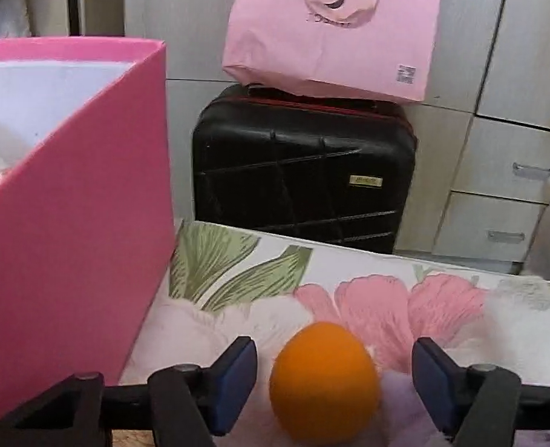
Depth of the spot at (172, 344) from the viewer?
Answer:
The depth of the spot at (172, 344) is 19.1 cm.
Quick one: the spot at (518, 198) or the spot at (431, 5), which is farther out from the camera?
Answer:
Between the spot at (518, 198) and the spot at (431, 5), the one that lies farther from the camera is the spot at (518, 198).
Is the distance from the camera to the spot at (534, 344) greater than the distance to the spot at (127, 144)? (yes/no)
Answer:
No
